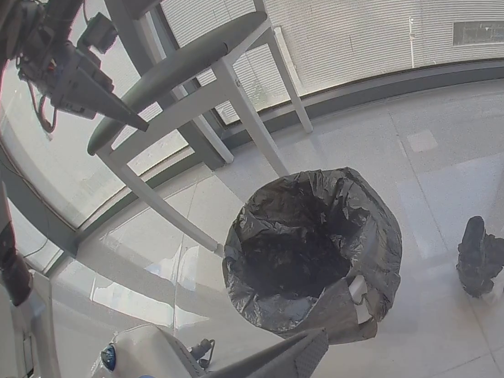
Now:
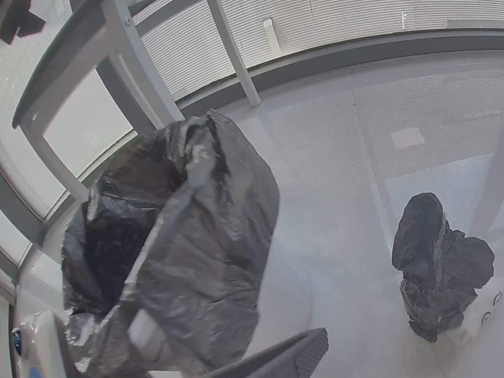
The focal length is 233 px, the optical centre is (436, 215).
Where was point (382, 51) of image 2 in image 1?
[414, 84]
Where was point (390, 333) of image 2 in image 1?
[449, 297]
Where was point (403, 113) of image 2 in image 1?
[440, 145]
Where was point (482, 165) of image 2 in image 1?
[500, 186]
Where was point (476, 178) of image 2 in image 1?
[496, 196]
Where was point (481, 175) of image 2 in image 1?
[500, 194]
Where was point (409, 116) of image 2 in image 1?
[445, 147]
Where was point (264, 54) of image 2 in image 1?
[312, 86]
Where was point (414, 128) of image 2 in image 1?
[450, 157]
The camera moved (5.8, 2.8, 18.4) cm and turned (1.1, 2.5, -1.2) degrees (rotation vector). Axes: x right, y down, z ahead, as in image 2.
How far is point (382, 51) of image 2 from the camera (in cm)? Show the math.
Same point in image 1: (414, 84)
Lens distortion: too large to triangulate
Depth by eye ≈ 61.1 cm
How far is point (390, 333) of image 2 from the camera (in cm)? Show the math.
Same point in image 1: (449, 297)
Lens distortion: too large to triangulate
Depth by eye ≈ 25.6 cm
